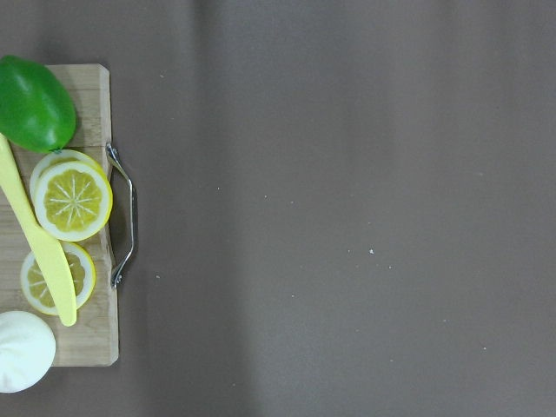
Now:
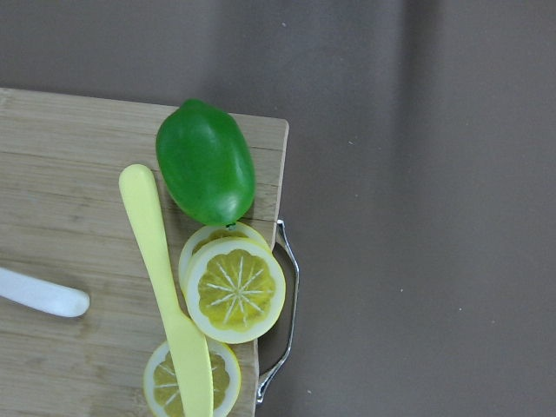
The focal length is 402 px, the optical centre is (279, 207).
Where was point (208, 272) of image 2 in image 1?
[49, 190]
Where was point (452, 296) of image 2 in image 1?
[258, 187]
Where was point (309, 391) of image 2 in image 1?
[158, 276]
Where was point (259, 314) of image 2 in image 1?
[93, 216]
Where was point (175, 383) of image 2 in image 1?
[43, 280]
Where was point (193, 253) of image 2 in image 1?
[38, 179]
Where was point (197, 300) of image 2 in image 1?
[45, 212]
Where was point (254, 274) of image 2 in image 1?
[84, 187]
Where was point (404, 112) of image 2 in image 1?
[201, 45]
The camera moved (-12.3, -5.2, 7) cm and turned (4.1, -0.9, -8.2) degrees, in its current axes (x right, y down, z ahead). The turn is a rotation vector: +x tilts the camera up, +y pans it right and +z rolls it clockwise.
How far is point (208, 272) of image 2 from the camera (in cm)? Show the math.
In image 1: (49, 190)
Lens distortion: small
Without the rotation = (49, 190) rotated by (-4.1, 0.9, 8.2) degrees = (61, 187)
Shift in x = 61 − 208 = -147 px
Pixels from centre = 61 − 279 = -218 px
Depth = (focal length × move right − pixels from centre × move ahead) ÷ shift = (402 × (-12.3) − (-218) × 7) ÷ (-147) = (-4944.6 − (-1526)) ÷ (-147) = -3418.6 ÷ (-147) = 23.3 cm
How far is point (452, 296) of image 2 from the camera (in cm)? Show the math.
In image 1: (258, 187)
Lens distortion: small
Without the rotation = (258, 187) rotated by (-4.1, 0.9, 8.2) degrees = (265, 213)
Shift in x = 265 − 452 = -187 px
Pixels from centre = 265 − 279 = -14 px
Depth = (focal length × move right − pixels from centre × move ahead) ÷ shift = (402 × (-12.3) − (-14) × 7) ÷ (-187) = (-4944.6 − (-98)) ÷ (-187) = -4846.6 ÷ (-187) = 25.9 cm
